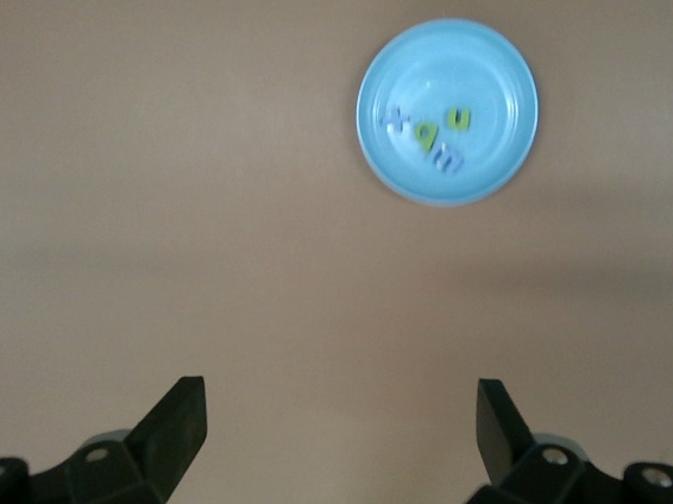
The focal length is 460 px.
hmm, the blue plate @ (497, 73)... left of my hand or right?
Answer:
right
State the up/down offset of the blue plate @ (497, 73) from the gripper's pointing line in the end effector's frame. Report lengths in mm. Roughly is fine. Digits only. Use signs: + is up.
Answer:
+206
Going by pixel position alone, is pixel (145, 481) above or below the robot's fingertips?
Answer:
below
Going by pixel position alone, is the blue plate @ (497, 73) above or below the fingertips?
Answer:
above
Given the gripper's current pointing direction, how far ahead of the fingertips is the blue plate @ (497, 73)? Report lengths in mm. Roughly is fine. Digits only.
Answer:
364
